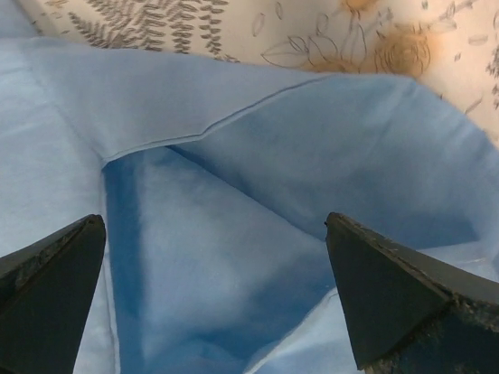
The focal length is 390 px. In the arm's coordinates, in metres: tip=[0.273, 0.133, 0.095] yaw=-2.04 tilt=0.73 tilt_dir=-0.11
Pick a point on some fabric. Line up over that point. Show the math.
Fabric: at (475, 23)
Going straight down, the gripper lands at: (262, 178)
Error right in the picture: about 0.103 m
Error up in the picture: about 0.082 m
Picture right, in the arm's axes = (cos(yaw), sin(yaw)) = (cos(-2.04), sin(-2.04)) = (-0.452, -0.892)
Picture up, in the arm's axes = (-sin(yaw), cos(yaw)) = (0.892, -0.452)
Move = error right * picture right + error up * picture up = 0.103 * (-0.452, -0.892) + 0.082 * (0.892, -0.452) = (0.027, -0.129) m
Goal = tip + move = (0.273, 0.133) + (0.027, -0.129) = (0.300, 0.004) m
Distance to move = sqrt(0.027^2 + (-0.129)^2) = 0.132 m
Lined up already (within 0.02 m)? 0.132 >= 0.02, so no
